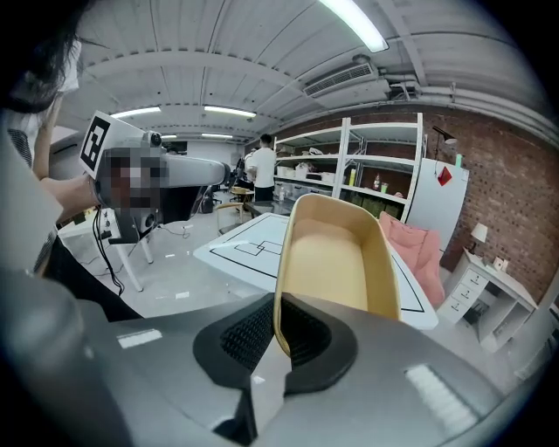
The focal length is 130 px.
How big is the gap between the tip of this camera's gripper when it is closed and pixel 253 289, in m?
0.273

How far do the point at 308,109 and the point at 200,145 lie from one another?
5279 millimetres

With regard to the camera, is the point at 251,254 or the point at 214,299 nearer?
the point at 251,254

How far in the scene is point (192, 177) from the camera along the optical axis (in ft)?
0.371

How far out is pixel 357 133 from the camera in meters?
1.644

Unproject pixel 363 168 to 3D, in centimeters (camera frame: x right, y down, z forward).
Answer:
(153.9, -104.9, 206.3)

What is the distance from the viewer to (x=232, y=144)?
5862 millimetres

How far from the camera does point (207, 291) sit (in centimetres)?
121.4

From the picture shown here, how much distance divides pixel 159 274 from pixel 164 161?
1.896 meters

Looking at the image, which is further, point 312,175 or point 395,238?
point 312,175

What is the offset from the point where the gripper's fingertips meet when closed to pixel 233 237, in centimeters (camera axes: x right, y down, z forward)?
(-19.6, -0.2, 46.3)

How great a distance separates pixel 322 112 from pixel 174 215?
3565 millimetres

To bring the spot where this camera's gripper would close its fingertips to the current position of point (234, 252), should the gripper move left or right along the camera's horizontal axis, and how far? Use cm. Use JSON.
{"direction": "left", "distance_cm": 15.6}

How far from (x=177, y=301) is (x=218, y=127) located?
6.500 m

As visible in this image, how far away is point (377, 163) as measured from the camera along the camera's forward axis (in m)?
1.593

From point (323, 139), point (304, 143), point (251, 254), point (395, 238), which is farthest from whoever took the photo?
point (304, 143)

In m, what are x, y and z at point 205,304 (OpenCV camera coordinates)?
(-0.707, 0.757, 1.064)

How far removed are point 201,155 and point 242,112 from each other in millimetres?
4118

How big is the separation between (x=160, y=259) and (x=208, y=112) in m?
4.470

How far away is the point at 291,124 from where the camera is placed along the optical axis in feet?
11.374

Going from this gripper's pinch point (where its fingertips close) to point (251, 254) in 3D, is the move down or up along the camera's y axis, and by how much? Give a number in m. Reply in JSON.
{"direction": "down", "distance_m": 0.052}

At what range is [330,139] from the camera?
2.316 m

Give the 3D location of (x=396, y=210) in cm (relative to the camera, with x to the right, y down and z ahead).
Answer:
(157.9, -19.9, 144.4)

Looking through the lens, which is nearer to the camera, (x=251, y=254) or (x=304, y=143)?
(x=251, y=254)

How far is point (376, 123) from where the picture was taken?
1.210m

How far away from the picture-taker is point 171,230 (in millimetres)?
2290

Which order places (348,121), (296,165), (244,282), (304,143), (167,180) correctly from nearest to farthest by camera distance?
(167,180) → (244,282) → (348,121) → (304,143) → (296,165)
